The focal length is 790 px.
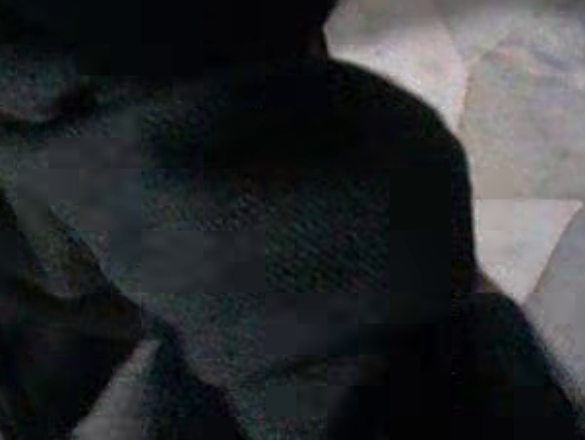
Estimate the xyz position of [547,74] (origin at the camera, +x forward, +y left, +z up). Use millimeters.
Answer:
(868, -276, 158)

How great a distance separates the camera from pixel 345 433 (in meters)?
0.060

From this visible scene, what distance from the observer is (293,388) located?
61 millimetres

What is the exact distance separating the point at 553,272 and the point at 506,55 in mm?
248

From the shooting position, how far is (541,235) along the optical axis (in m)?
0.806

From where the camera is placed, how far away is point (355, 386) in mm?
61

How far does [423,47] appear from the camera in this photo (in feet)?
2.861

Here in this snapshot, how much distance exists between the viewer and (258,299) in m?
0.060

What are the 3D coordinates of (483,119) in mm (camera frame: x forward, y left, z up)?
(846, -202, 107)

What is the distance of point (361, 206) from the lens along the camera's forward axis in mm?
61

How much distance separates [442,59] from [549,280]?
0.265 metres

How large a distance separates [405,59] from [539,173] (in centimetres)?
18.8

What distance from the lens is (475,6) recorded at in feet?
2.931

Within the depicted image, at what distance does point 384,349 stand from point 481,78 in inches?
33.15

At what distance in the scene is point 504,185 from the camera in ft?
2.696

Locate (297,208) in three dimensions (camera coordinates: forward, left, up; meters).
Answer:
(0.061, 0.000, 0.001)
